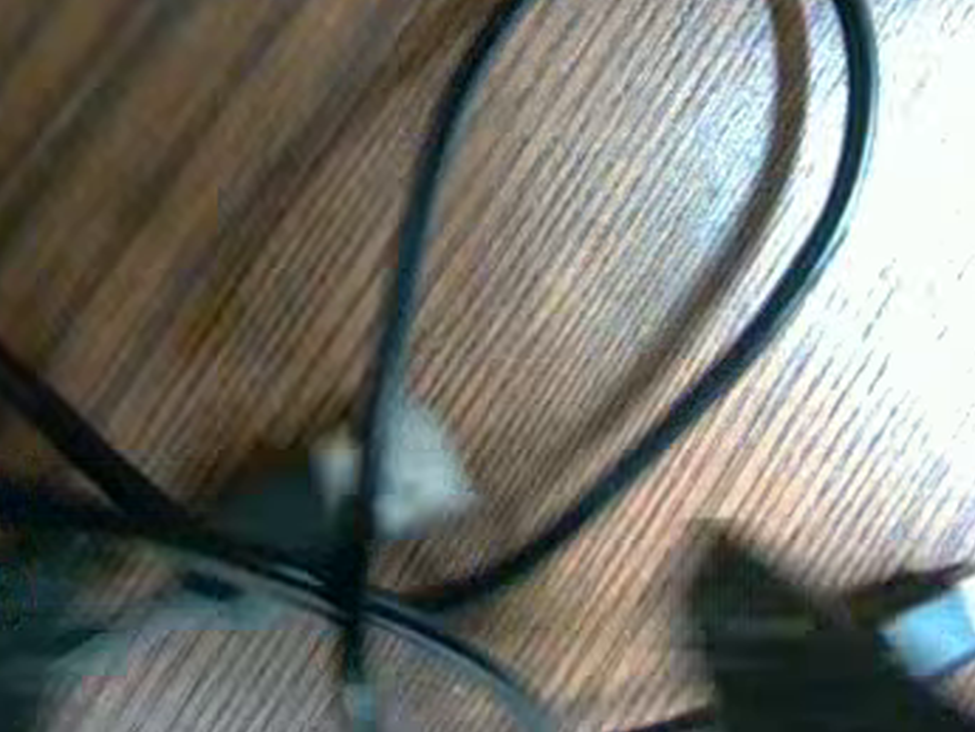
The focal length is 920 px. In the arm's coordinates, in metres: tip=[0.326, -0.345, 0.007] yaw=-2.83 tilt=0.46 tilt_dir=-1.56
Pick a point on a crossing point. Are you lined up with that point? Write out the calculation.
Crossing point: at (357, 592)
Where the gripper would land: (374, 518)
Gap right in the picture ≈ -0.002 m
Gap up in the picture ≈ -0.010 m
Picture right, in the arm's axes = (cos(yaw), sin(yaw)) = (cos(-2.83), sin(-2.83)) = (-0.952, -0.307)
Picture up, in the arm's axes = (-sin(yaw), cos(yaw)) = (0.307, -0.952)
Move = gap right × picture right + gap up × picture up = -0.002 × (-0.952, -0.307) + (-0.010) × (0.307, -0.952) = (-0.001, 0.010) m
Target = tip + move = (0.326, -0.345) + (-0.001, 0.010) = (0.325, -0.335) m
Length of the move = √((-0.001)² + 0.010²) = 0.010 m
Lined up (within 0.02 m)? 0.010 < 0.02, so yes
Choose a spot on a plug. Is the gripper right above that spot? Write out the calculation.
Plug: at (950, 617)
Where the gripper would land: (374, 518)
Gap right in the picture ≈ 0.078 m
Gap up in the picture ≈ -0.018 m
Picture right, in the arm's axes = (cos(yaw), sin(yaw)) = (cos(-2.83), sin(-2.83)) = (-0.952, -0.307)
Picture up, in the arm's axes = (-sin(yaw), cos(yaw)) = (0.307, -0.952)
Move = gap right × picture right + gap up × picture up = 0.078 × (-0.952, -0.307) + (-0.018) × (0.307, -0.952) = (-0.080, -0.007) m
Target = tip + move = (0.326, -0.345) + (-0.080, -0.007) = (0.246, -0.352) m
Length of the move = √((-0.080)² + (-0.007)²) = 0.080 m
Lined up (within 0.02 m)? 0.080 ≥ 0.02, so no
